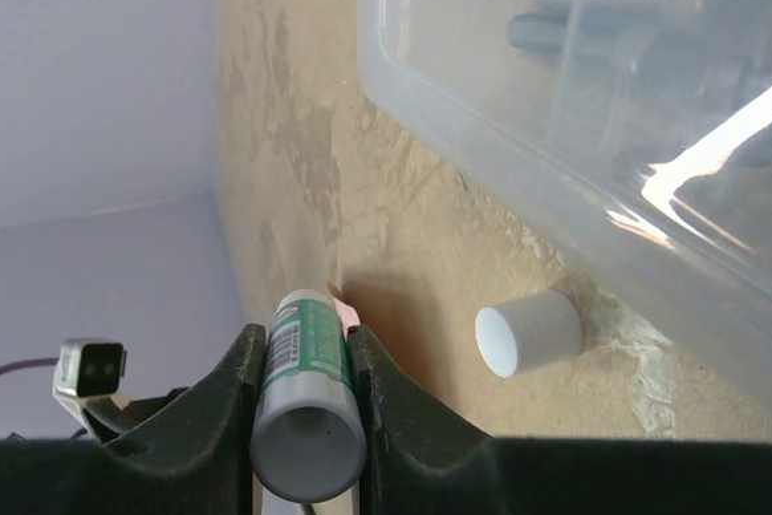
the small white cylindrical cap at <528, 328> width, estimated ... 1.8 cm
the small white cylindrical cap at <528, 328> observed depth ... 14.7 cm
